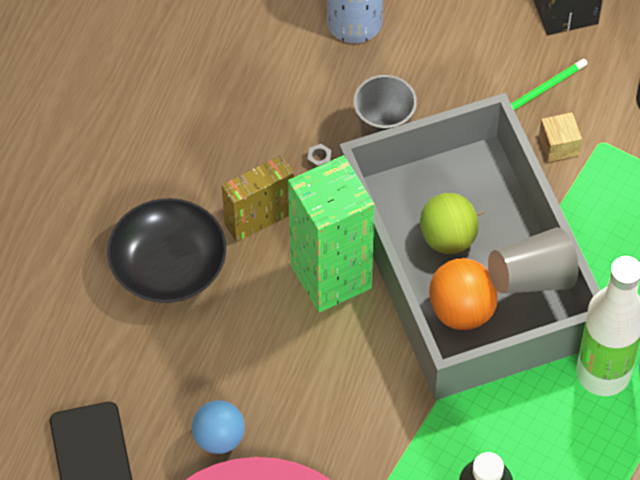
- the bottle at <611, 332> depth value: 2.4 m.
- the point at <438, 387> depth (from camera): 2.5 m.
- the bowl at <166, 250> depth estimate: 2.7 m.
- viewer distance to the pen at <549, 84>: 2.8 m.
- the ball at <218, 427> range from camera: 2.5 m.
